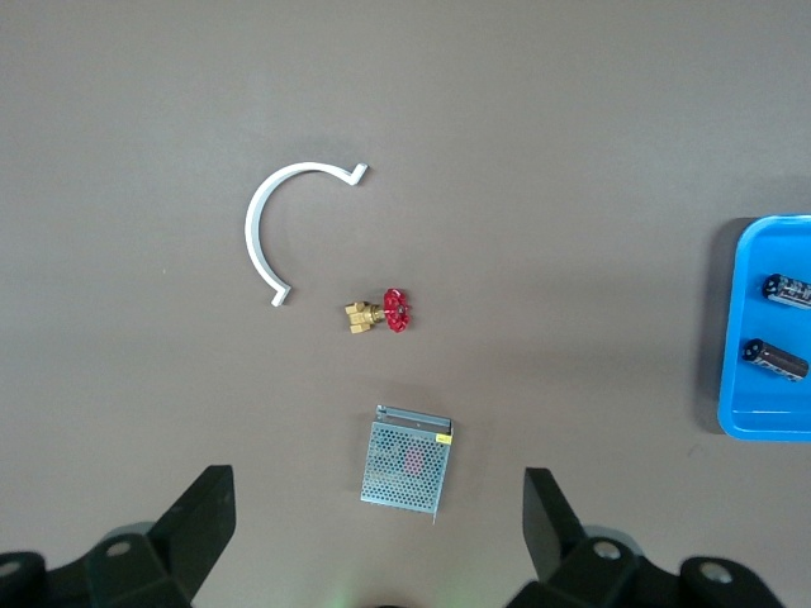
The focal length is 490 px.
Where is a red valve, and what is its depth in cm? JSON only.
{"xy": [395, 303], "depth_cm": 56.5}
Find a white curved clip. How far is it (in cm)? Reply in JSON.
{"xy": [257, 203], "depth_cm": 57.5}
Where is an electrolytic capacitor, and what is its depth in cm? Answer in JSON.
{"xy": [758, 351], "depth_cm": 56.3}
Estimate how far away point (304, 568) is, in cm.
68.8
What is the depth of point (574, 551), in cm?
10.8
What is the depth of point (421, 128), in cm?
56.7
